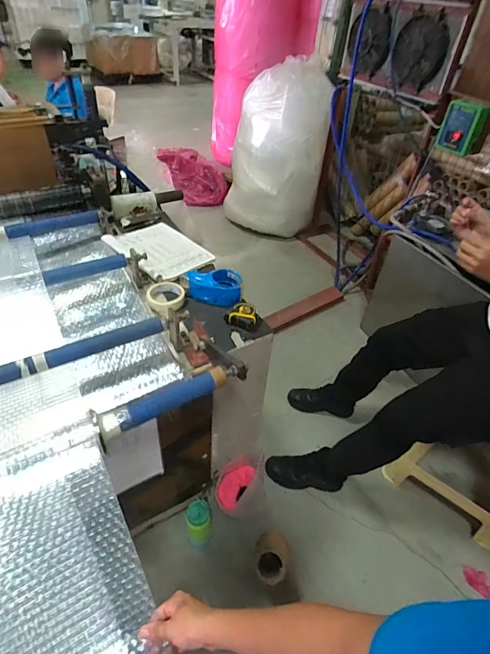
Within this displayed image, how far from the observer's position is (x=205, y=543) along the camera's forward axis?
1212 millimetres

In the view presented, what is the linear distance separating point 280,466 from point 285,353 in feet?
2.199

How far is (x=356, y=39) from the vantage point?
1852mm

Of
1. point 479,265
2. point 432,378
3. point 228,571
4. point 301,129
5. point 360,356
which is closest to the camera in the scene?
point 479,265

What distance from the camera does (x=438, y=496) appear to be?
1.387m

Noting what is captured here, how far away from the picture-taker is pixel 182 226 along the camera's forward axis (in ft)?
7.412

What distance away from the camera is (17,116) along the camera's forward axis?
1116 mm

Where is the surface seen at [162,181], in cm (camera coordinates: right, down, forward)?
(-43.7, -76.7, 196.9)

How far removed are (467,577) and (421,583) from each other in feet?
0.499

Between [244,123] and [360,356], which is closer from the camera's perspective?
[360,356]

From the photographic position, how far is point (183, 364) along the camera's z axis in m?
0.842

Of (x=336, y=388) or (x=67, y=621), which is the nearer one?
(x=67, y=621)

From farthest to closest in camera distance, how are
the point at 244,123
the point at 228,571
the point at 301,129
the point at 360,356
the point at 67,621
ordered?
the point at 244,123
the point at 301,129
the point at 360,356
the point at 228,571
the point at 67,621

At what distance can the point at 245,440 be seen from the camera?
3.952ft

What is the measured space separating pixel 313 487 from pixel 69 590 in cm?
103.4

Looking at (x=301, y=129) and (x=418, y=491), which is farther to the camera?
(x=301, y=129)

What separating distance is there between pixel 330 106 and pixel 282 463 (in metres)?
1.925

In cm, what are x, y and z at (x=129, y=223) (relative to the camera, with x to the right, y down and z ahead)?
(-38.5, -34.4, 124.7)

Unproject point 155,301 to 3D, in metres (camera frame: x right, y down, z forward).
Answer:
(-0.226, -0.063, 0.947)

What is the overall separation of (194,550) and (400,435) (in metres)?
0.751

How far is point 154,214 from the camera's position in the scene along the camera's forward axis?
1320 millimetres

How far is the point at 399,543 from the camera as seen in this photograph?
4.294 feet

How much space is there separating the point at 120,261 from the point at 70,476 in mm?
629
